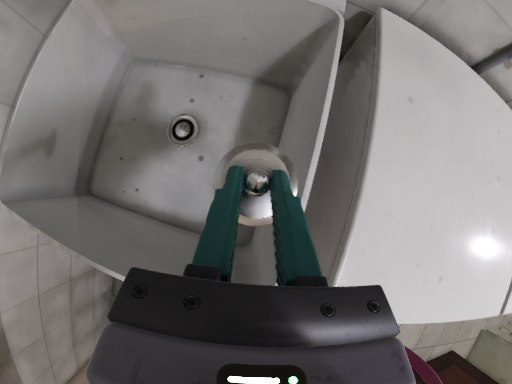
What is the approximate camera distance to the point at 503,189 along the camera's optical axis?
292mm

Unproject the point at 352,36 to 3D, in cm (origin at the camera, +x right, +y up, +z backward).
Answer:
(23.8, 38.3, -43.4)

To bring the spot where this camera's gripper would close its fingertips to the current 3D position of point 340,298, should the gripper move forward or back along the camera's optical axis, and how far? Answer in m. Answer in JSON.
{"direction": "back", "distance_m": 0.109}

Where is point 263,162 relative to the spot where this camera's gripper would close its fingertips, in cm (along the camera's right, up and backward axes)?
(0.5, 1.3, -0.9)

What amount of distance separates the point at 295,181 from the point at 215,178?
0.064m

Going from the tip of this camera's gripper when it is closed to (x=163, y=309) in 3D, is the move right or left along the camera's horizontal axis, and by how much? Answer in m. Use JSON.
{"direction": "left", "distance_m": 0.025}

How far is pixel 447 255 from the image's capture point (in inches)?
11.06

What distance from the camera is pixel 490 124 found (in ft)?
0.958

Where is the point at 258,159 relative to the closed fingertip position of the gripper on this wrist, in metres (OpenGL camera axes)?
(0.001, 0.015, -0.009)

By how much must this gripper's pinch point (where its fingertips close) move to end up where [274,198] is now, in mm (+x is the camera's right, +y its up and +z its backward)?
(10, -14, 33)

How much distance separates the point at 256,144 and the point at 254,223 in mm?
63

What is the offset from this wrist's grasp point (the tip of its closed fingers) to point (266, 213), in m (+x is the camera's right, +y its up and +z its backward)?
(0.007, -0.027, -0.009)

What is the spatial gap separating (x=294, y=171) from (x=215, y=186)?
6.4cm

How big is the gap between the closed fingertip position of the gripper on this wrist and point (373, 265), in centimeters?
22.3

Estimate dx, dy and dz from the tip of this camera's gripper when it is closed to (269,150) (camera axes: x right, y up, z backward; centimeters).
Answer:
(1.0, 2.3, -1.1)

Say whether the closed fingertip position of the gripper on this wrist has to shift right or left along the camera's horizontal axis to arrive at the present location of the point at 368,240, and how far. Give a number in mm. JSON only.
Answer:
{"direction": "right", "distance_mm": 149}

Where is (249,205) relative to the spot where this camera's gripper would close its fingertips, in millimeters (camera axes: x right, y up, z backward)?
(-6, -21, -8)

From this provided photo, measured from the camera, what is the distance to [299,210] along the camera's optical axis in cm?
11.8

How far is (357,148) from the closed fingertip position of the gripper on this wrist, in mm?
219

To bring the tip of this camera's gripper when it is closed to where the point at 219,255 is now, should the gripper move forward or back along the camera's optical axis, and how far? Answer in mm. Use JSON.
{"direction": "back", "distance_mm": 85}
